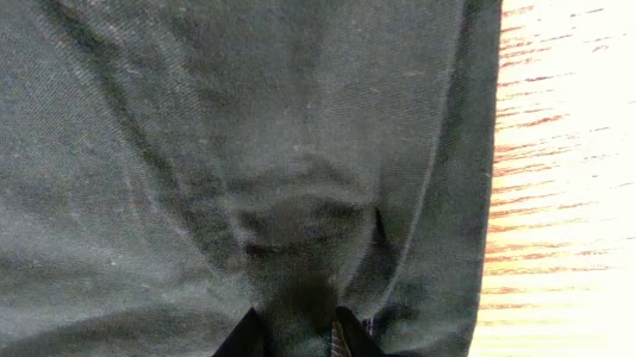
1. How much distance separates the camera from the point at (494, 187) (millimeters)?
89 mm
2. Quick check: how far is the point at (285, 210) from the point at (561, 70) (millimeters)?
63 mm
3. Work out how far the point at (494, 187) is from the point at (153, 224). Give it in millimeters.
83 mm
